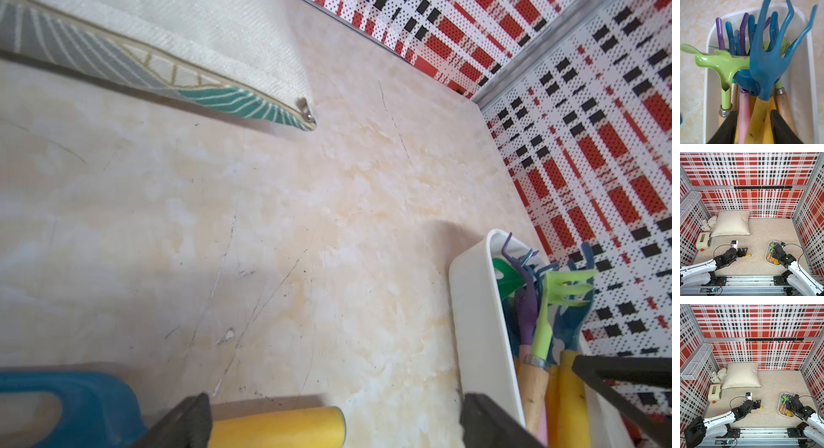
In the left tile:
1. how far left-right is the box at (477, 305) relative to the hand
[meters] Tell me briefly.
That's 0.151 meters to the right.
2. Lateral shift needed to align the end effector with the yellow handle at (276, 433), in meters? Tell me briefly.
Around 0.036 meters to the left.
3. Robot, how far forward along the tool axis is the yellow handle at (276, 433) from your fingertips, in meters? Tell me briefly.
Estimated 0.045 meters.
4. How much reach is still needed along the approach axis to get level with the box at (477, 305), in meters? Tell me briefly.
The box at (477, 305) is 0.180 meters ahead.
